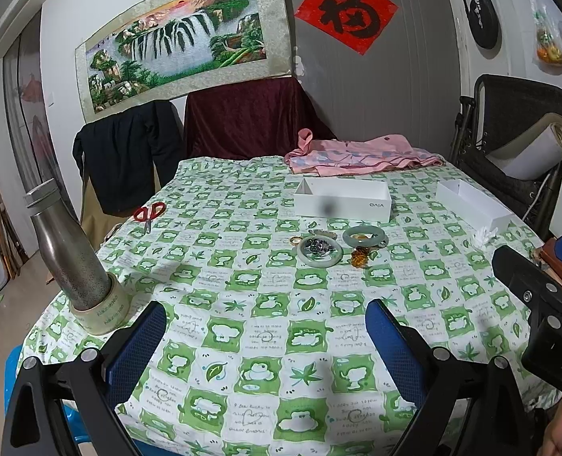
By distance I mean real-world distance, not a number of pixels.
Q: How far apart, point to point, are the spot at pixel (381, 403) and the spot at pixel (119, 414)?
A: I get 0.261 m.
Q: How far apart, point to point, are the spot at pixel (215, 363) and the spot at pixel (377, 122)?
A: I get 1.050 m.
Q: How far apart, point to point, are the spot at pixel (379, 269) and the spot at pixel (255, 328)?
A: I get 0.191 m.
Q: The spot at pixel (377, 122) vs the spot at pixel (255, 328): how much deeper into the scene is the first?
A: The spot at pixel (377, 122) is farther by 0.676 m.
